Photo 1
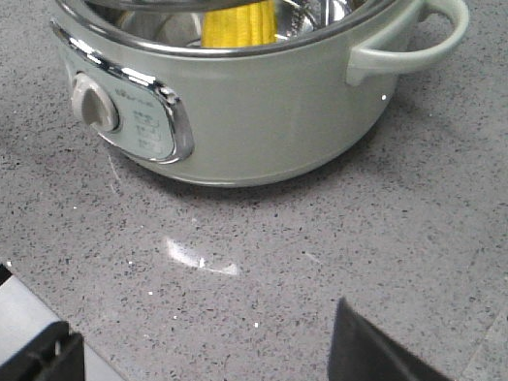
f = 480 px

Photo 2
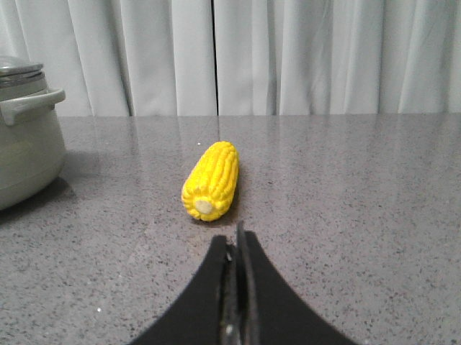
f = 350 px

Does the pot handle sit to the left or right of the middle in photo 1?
right
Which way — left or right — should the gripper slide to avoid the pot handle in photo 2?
right
